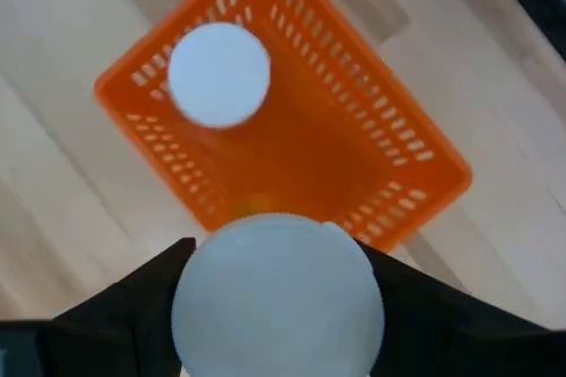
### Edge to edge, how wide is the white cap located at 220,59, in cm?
4.4

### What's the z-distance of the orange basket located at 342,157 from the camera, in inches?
8.9

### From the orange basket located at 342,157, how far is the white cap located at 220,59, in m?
0.104

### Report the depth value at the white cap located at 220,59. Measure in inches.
6.3

